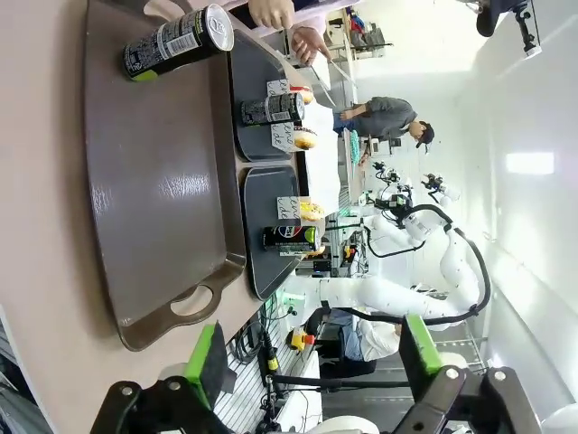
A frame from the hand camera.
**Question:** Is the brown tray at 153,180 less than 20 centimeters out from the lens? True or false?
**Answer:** False

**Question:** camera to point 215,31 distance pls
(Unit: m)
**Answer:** Looks like 0.25 meters.

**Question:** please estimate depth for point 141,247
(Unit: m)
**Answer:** That's 0.33 meters.

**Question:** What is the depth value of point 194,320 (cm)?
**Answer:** I'd estimate 37 centimeters.

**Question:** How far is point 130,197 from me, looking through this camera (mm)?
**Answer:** It's 313 millimeters away.

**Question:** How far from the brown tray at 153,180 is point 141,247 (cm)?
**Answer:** Just about 8 centimeters.

